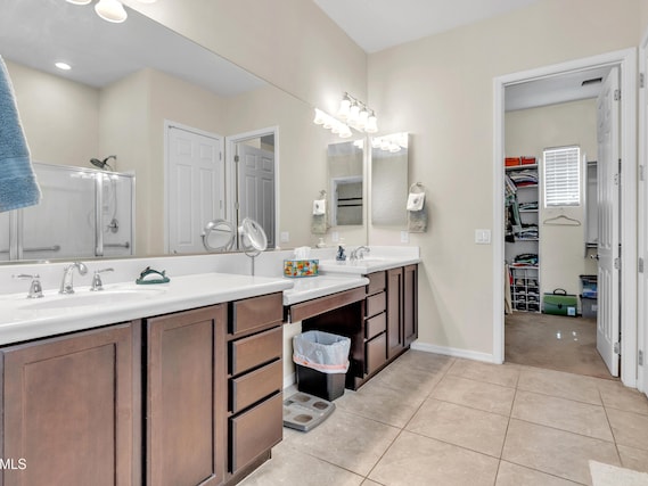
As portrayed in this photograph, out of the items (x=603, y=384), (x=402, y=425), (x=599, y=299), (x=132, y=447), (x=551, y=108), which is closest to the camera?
(x=132, y=447)

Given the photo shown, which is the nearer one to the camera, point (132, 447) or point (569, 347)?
point (132, 447)

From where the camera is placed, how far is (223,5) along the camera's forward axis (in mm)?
2065

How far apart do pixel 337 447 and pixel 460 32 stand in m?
3.28

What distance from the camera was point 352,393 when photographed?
2.40m

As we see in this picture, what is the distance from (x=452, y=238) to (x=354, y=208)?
0.89 metres

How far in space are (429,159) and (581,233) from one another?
111 inches

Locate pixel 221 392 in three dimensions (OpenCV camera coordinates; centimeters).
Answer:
(-37, 54, 133)

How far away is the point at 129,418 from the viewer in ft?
3.45

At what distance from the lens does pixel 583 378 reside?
2720mm

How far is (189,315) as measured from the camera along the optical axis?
1.21 m

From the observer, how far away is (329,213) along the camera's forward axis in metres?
3.16

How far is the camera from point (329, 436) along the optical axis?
6.22 ft

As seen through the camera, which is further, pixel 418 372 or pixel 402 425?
pixel 418 372

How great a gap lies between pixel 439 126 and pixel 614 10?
1325 mm

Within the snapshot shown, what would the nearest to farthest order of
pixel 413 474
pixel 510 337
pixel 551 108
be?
pixel 413 474, pixel 510 337, pixel 551 108

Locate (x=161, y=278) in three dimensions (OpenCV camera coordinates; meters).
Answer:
(-0.70, 0.15, 1.56)

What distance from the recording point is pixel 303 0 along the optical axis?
2.75 meters

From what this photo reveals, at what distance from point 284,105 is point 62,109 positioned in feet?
4.68

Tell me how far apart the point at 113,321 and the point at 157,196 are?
89 cm

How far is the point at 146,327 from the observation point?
42.9 inches

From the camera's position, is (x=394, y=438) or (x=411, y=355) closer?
(x=394, y=438)

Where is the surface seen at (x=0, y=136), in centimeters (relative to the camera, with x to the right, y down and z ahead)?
(-89, -29, 98)
